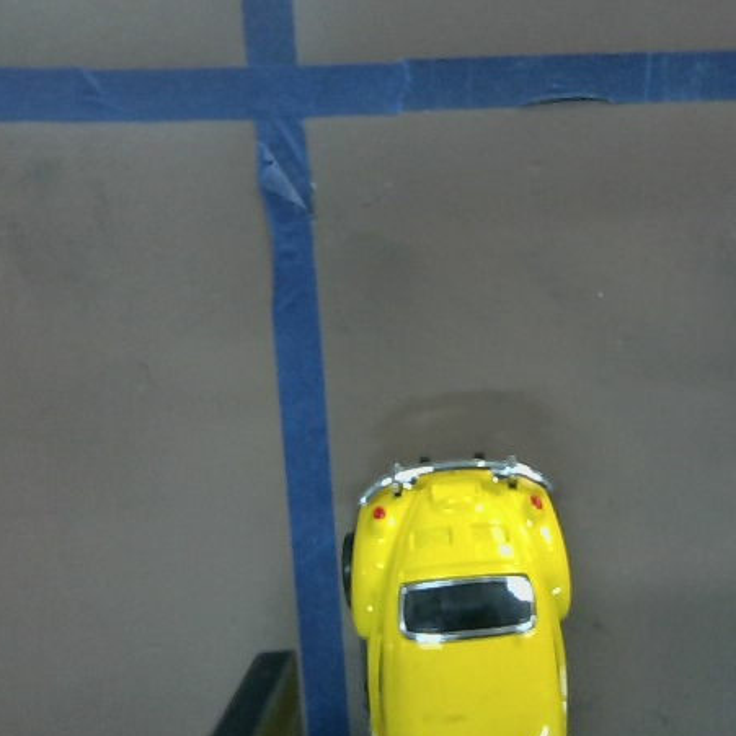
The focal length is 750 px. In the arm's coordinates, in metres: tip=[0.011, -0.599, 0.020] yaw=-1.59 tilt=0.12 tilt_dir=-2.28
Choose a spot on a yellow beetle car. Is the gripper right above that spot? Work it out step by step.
Yellow beetle car: pixel (456, 571)
Spot straight below the gripper: (522, 670)
Offset right in the picture ~ -0.014 m
Offset up in the picture ~ 0.025 m
Picture right, in the arm's axes = (cos(yaw), sin(yaw)) = (cos(-1.59), sin(-1.59)) = (-0.019, -1.000)
Picture up, in the arm's axes = (-sin(yaw), cos(yaw)) = (1.000, -0.019)
Move = offset right * picture right + offset up * picture up = -0.014 * (-0.019, -1.000) + 0.025 * (1.000, -0.019) = (0.025, 0.014) m
Goal = tip + move = (0.011, -0.599) + (0.025, 0.014) = (0.036, -0.585) m
Length of the move = sqrt(0.025**2 + 0.014**2) = 0.029 m
Lined up (within 0.02 m)? 0.029 >= 0.02, so no
